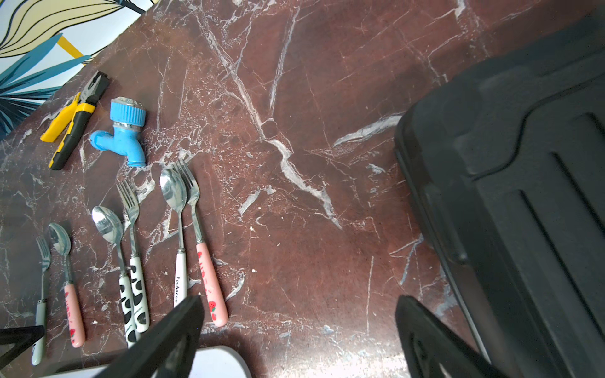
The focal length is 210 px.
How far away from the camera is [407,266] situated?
0.17 meters

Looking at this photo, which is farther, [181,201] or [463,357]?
[181,201]

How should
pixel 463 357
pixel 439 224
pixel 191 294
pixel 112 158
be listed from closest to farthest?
pixel 463 357 → pixel 439 224 → pixel 191 294 → pixel 112 158

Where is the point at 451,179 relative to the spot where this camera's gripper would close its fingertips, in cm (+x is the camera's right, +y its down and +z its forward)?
(7.6, -5.4, 1.1)

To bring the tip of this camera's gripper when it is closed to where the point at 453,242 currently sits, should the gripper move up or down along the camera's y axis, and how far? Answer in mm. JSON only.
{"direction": "up", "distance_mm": 24}

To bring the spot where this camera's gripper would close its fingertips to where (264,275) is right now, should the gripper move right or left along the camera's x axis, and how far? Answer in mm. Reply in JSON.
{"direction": "left", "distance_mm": 34}

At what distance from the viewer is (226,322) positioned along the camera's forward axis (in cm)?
22.3

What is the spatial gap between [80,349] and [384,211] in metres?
0.44

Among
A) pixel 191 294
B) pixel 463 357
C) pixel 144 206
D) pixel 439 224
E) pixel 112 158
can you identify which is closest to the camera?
pixel 463 357

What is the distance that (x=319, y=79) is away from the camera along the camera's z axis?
0.22 m

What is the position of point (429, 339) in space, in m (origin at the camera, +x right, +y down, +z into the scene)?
(0.043, 0.046, 0.068)

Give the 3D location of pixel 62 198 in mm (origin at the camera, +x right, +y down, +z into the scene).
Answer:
(-399, 19, 358)

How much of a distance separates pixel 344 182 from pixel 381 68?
0.11 meters

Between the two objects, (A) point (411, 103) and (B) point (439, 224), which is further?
(A) point (411, 103)

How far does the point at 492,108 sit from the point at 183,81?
32.9 cm

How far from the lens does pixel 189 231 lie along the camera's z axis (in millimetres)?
256

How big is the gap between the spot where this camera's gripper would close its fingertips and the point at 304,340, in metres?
0.13

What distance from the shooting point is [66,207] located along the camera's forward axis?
351 millimetres

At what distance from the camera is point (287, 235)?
8.34 inches

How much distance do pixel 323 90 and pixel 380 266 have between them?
165 mm

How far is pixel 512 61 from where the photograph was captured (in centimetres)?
10.2

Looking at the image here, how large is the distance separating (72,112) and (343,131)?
0.46 metres

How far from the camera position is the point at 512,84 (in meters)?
0.10

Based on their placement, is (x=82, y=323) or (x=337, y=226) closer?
(x=337, y=226)

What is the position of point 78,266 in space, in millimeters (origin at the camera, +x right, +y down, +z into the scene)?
(-333, 113, 321)

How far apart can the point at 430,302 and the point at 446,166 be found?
11.3 centimetres

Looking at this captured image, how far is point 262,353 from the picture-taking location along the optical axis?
206mm
